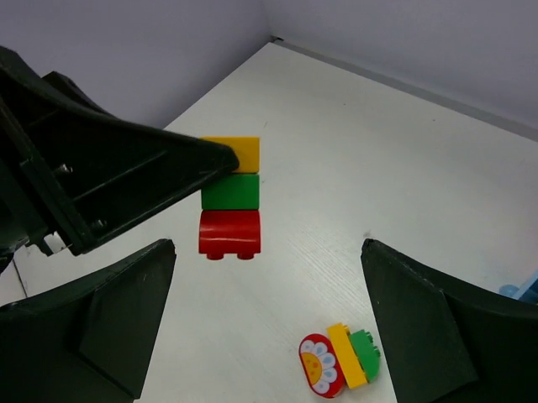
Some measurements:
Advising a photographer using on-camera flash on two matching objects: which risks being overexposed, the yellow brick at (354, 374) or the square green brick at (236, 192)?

the square green brick

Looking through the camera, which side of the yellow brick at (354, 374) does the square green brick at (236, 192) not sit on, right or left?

right

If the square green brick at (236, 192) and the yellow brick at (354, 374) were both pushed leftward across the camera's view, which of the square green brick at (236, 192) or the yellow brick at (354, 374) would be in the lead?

the square green brick

